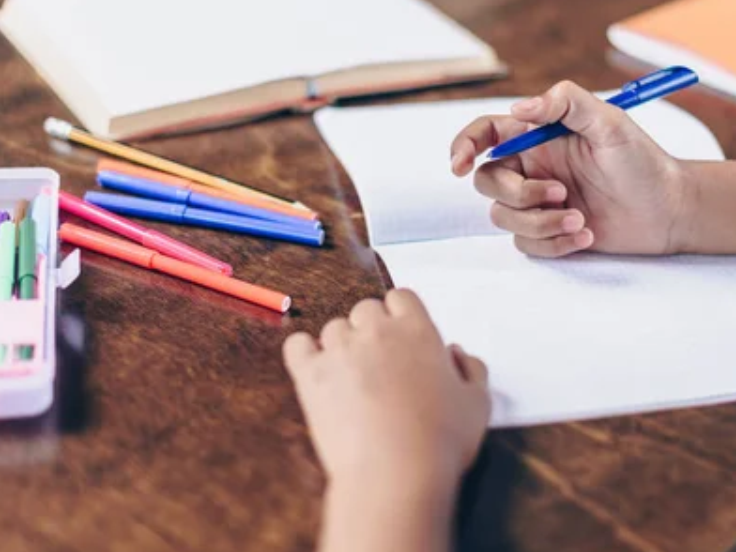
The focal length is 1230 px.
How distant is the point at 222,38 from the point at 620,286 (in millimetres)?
452

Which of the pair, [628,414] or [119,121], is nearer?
[628,414]

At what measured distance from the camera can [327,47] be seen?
1063 millimetres

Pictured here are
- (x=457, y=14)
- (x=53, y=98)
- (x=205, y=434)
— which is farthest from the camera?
(x=457, y=14)

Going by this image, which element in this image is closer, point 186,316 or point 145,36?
point 186,316

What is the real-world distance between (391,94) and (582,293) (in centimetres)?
33

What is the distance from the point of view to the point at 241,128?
990 mm

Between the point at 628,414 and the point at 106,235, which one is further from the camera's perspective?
the point at 106,235

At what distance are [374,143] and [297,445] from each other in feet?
1.13

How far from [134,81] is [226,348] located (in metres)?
0.35

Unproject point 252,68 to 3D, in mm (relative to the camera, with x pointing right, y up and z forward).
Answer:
(-96, 172, 1022)

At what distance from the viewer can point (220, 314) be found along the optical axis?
0.77 m

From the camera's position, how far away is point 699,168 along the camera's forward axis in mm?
871

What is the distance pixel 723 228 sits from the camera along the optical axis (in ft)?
2.75

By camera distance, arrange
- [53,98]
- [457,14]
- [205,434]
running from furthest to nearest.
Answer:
[457,14] → [53,98] → [205,434]

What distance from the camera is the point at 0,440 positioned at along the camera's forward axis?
664 millimetres

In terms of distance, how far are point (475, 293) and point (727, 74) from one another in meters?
0.43

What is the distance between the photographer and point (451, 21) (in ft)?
3.88

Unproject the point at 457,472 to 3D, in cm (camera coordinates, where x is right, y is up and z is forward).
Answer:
(5, -10, 63)

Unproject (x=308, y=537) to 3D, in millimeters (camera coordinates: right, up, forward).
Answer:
(-29, -129, 609)

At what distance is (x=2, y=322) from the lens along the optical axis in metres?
0.70

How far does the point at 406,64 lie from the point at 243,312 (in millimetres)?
369

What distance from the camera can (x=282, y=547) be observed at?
0.60 meters
